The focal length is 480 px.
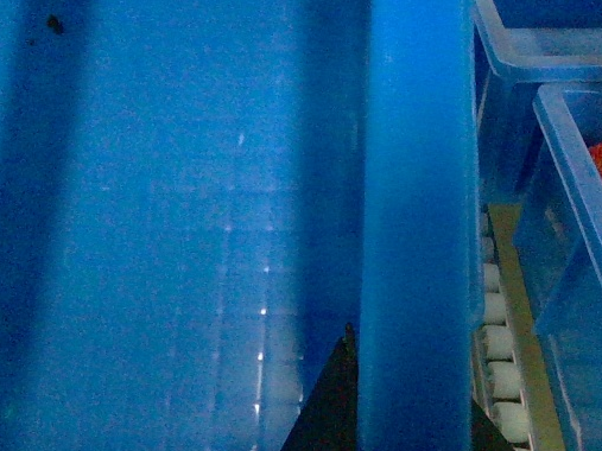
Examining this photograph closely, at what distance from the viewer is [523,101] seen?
0.38 meters

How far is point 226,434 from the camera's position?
21.6 centimetres

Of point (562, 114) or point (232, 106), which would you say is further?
point (562, 114)

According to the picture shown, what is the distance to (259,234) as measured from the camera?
0.786ft

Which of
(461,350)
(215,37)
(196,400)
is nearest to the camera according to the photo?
(461,350)

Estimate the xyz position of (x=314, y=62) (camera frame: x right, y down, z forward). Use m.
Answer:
(0.007, -0.092, 0.272)

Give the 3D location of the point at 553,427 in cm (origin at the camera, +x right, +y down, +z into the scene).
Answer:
(19.8, 15.9, 35.7)

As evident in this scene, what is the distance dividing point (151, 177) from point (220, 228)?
1.96 inches

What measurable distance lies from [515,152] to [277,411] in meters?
0.32

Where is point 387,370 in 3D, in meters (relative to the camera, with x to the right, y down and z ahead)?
(0.012, 0.020, 0.065)

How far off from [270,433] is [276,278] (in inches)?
2.90

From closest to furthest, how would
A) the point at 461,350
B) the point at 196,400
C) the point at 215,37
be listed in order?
the point at 461,350 → the point at 196,400 → the point at 215,37

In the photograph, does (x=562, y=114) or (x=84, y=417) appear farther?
(x=562, y=114)

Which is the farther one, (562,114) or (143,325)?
(562,114)

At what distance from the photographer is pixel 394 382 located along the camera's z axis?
2.55 inches

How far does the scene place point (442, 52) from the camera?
73 millimetres

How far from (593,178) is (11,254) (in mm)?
339

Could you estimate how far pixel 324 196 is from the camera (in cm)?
25.7

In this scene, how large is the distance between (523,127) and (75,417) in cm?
38.1

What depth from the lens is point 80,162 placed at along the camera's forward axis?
0.891 ft

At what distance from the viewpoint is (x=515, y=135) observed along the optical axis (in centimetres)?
40.5

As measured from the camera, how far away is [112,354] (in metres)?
0.23
